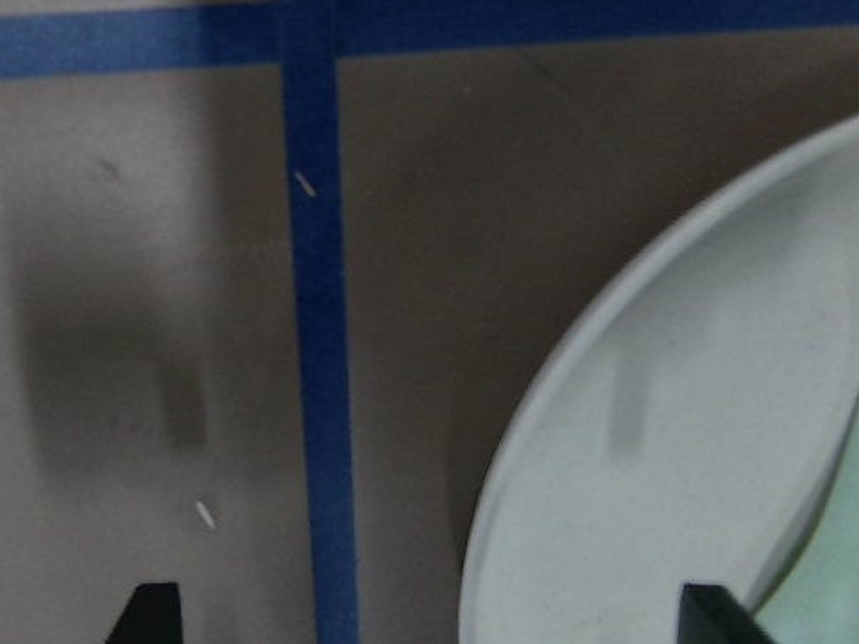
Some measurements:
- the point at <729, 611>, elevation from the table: 70 mm
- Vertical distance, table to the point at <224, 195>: 0 mm
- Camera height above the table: 162 mm
